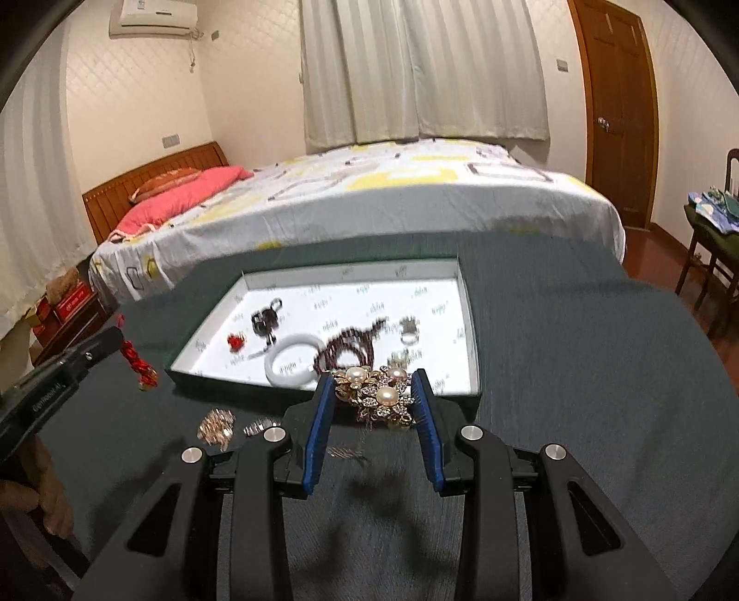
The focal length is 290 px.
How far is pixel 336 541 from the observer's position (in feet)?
0.466

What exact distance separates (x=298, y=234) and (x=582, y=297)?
0.569m

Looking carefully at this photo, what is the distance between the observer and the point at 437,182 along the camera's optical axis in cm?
51.8

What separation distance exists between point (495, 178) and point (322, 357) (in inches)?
20.84

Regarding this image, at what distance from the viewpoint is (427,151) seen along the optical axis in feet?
3.531

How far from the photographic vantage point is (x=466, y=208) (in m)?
0.517

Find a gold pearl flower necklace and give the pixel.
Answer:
(379, 398)

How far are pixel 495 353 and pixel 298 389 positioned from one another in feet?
0.598

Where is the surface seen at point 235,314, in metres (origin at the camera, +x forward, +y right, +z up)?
(0.378, -0.201, -0.006)

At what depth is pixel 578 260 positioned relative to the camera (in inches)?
14.52

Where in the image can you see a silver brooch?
(257, 426)

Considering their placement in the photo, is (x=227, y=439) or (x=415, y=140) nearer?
(x=227, y=439)

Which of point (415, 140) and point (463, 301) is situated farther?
point (415, 140)

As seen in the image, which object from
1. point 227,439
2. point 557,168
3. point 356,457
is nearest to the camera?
point 356,457

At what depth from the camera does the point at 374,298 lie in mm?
353

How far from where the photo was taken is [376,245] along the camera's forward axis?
52.0 centimetres

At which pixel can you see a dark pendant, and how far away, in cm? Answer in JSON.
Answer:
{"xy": [266, 319], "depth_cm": 33.8}

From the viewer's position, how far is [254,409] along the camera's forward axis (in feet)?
0.792

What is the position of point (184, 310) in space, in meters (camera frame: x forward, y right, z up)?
(0.422, -0.337, -0.001)

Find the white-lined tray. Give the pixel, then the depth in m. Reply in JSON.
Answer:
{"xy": [476, 398], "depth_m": 0.186}

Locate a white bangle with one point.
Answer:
[296,361]

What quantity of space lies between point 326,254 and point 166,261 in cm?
63.4
